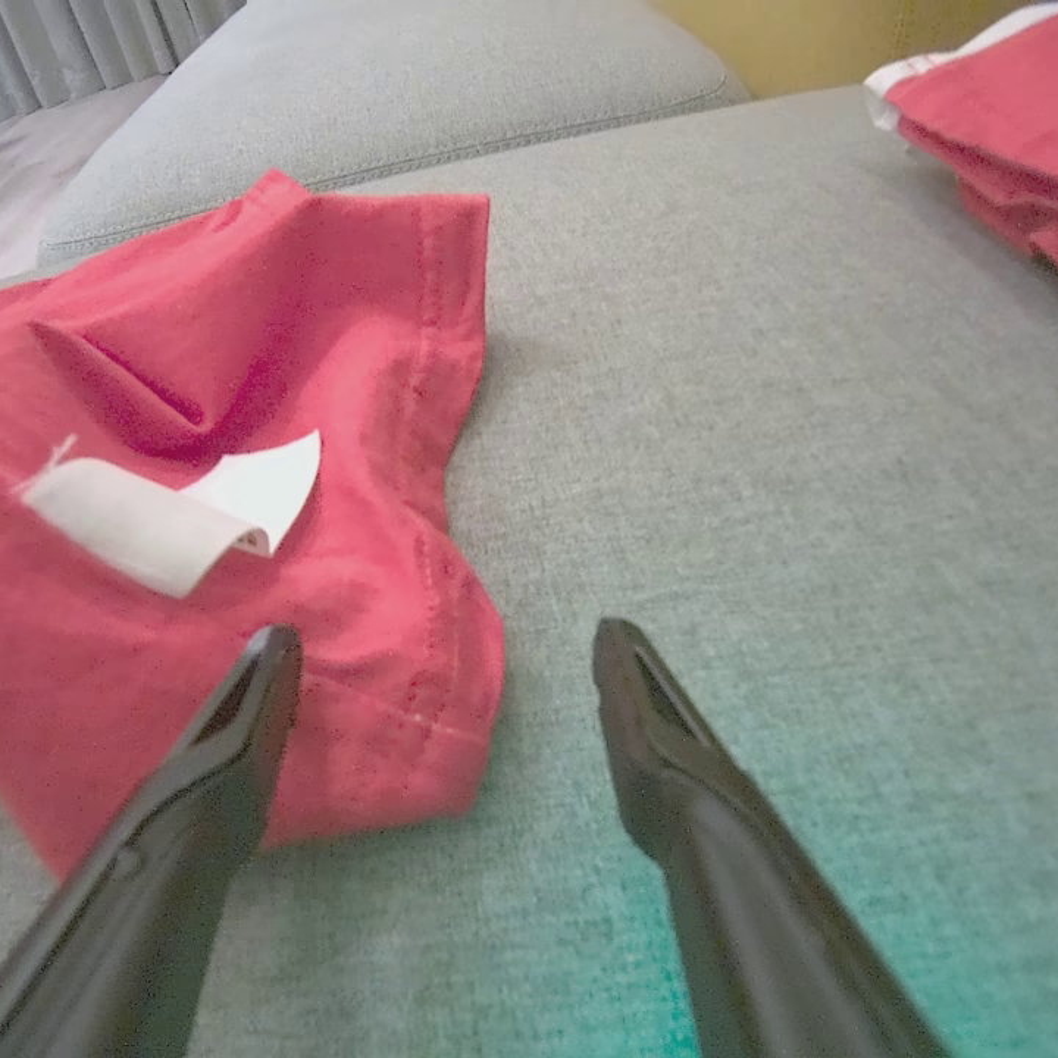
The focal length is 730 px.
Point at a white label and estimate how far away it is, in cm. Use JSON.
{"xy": [157, 515], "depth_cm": 10.6}
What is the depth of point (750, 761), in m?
0.11
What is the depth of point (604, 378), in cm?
17.3
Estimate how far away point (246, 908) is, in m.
0.11
